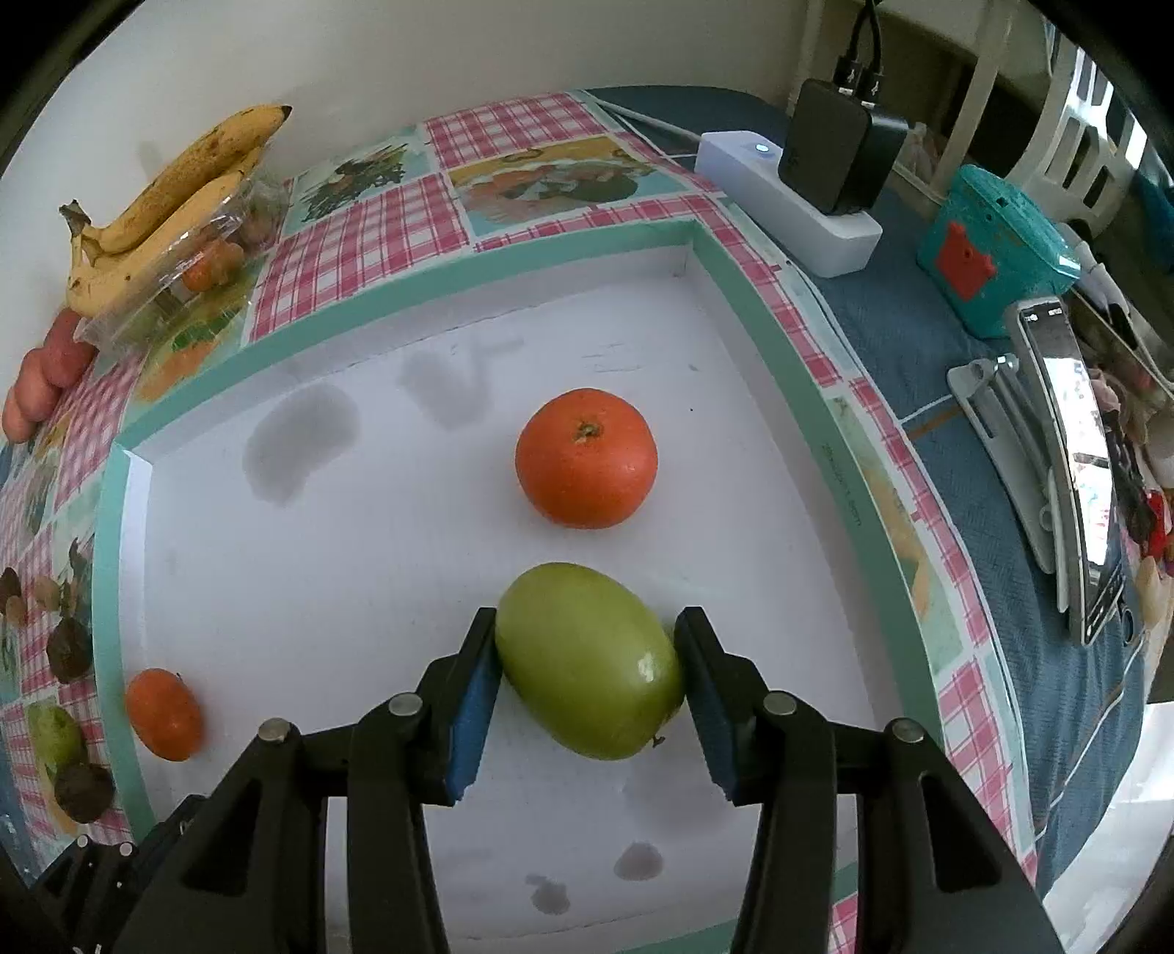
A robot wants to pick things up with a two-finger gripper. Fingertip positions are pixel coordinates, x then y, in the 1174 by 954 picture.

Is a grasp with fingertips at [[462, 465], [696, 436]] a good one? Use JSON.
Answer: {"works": true}

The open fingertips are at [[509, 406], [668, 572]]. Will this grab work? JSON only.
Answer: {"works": true}

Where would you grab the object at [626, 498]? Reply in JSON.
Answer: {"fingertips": [[486, 482], [682, 476]]}

